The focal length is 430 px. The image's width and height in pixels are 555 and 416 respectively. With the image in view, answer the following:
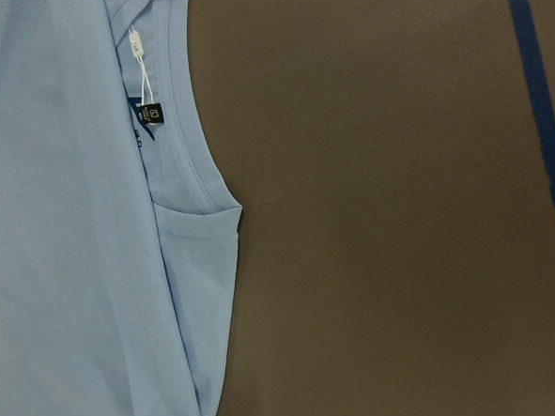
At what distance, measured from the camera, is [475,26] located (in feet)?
0.806

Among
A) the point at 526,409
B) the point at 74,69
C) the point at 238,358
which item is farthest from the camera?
the point at 74,69

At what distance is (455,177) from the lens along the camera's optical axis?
0.812 feet

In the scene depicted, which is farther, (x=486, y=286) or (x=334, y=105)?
(x=334, y=105)

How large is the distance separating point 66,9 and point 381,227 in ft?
0.927

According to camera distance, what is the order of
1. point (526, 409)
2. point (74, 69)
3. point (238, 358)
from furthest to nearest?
point (74, 69), point (238, 358), point (526, 409)

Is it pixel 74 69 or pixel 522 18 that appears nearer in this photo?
pixel 522 18

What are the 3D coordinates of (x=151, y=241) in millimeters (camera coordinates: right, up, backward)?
(-87, -24, -302)

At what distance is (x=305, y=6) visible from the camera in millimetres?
276

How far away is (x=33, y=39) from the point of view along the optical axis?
342mm

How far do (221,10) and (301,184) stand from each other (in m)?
0.131

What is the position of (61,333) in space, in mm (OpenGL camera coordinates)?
(-163, -95, -327)

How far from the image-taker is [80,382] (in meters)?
0.321

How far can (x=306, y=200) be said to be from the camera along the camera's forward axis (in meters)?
0.274

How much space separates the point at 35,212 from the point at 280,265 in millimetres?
203

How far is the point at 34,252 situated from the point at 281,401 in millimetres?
220

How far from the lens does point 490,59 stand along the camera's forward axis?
0.797ft

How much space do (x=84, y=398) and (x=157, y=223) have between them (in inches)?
5.60

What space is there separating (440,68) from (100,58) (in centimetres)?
23.5

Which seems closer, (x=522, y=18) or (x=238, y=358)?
(x=522, y=18)

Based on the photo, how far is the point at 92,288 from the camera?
12.58 inches

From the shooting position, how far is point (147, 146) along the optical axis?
1.014ft

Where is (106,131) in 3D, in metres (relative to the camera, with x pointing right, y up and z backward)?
(-0.123, 0.055, -0.314)
